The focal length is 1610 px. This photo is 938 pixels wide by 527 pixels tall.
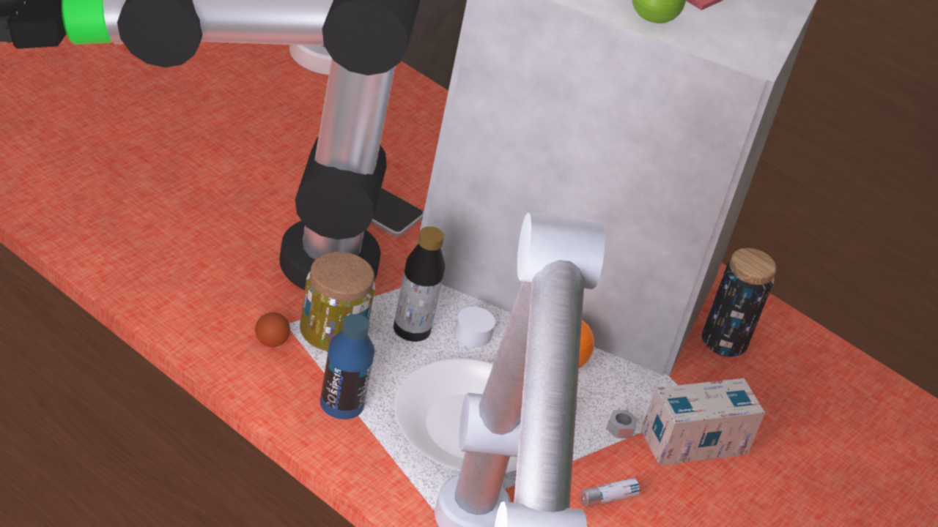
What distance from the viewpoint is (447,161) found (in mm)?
2008

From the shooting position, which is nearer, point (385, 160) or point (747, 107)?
point (747, 107)

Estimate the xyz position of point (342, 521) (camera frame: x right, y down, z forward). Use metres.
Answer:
(-0.235, 0.481, 2.999)

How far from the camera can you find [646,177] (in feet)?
6.26

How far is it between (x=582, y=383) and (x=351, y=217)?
357 millimetres

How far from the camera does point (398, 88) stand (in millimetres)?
2456

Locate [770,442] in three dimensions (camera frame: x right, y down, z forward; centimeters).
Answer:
(37.6, 22.3, 200.6)

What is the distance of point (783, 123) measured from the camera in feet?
14.18

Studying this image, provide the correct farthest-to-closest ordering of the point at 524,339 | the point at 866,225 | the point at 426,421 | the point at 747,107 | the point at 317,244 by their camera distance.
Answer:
the point at 866,225, the point at 317,244, the point at 426,421, the point at 747,107, the point at 524,339

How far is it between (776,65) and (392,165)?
67.9 cm

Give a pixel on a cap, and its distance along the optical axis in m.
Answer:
(474, 326), 2.033 m

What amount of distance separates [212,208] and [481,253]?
1.236ft

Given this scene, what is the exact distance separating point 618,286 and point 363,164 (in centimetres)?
35.3

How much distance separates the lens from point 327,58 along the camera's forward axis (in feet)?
7.96

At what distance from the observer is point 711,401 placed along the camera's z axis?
6.338 ft

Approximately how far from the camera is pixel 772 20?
188.5 centimetres

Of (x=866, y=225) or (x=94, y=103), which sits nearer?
(x=94, y=103)

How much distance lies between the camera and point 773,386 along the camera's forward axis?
208.8 cm
